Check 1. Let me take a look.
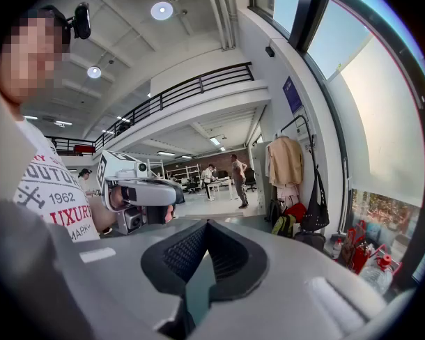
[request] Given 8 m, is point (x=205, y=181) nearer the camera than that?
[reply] yes
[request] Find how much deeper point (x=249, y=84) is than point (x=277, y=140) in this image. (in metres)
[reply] 0.36
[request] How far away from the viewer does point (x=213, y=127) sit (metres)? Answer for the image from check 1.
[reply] 3.77
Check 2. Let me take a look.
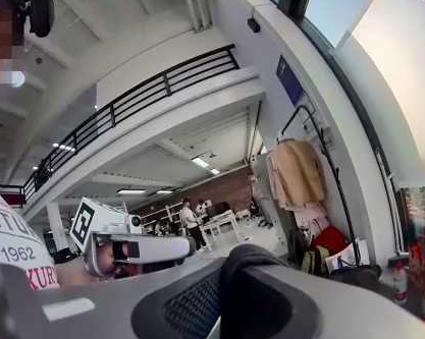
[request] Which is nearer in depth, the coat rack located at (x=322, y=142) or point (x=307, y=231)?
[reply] coat rack located at (x=322, y=142)
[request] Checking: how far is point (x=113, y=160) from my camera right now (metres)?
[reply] 2.67
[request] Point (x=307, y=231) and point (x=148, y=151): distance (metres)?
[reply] 3.45
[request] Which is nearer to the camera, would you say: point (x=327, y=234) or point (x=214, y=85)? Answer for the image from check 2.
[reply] point (x=327, y=234)
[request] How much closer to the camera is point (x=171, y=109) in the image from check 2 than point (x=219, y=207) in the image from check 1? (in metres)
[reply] 1.39
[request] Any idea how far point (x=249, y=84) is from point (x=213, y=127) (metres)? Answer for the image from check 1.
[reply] 2.10
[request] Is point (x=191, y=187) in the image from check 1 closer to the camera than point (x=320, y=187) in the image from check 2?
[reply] no
